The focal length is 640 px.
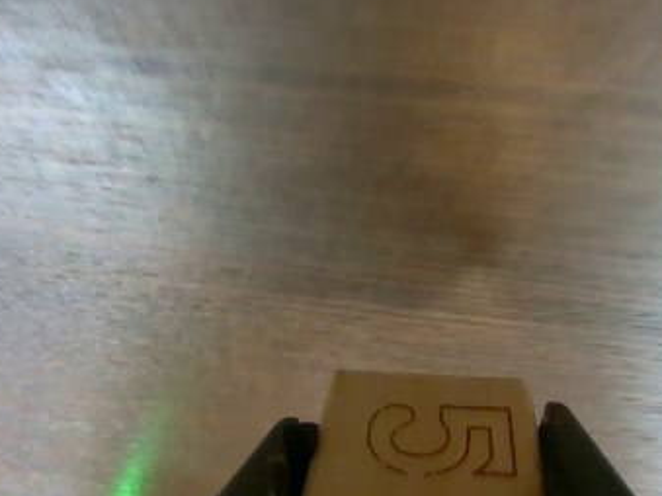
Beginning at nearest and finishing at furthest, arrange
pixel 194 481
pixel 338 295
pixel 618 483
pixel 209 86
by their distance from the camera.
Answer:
pixel 618 483 < pixel 209 86 < pixel 338 295 < pixel 194 481

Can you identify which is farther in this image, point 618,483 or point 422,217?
point 422,217

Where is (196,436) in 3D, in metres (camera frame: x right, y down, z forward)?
(-0.035, 0.050, 0.177)

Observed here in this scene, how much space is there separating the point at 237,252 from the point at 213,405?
59 mm

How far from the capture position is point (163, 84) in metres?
0.095

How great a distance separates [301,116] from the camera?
0.092 metres

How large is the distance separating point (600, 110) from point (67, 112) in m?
0.080

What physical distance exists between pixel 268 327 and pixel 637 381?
7.3cm

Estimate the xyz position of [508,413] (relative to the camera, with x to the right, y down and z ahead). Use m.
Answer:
(0.024, 0.023, 0.085)

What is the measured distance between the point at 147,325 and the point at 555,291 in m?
0.087

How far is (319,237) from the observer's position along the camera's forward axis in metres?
0.110

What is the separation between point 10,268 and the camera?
14.0 centimetres

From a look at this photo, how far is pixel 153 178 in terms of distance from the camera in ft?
0.360

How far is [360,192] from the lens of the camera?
100mm

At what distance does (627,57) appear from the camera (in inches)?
2.87

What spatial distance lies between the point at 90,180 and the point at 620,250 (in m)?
0.089

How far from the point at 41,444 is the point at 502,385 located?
16.6cm

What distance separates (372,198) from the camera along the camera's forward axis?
10.0 cm

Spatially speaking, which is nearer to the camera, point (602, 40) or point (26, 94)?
point (602, 40)

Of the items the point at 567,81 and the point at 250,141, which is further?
the point at 250,141

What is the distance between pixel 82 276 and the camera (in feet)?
0.444

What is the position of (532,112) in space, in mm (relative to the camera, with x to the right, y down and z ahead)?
(27, -18, 82)

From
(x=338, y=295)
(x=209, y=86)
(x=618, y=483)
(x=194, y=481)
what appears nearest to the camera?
(x=618, y=483)
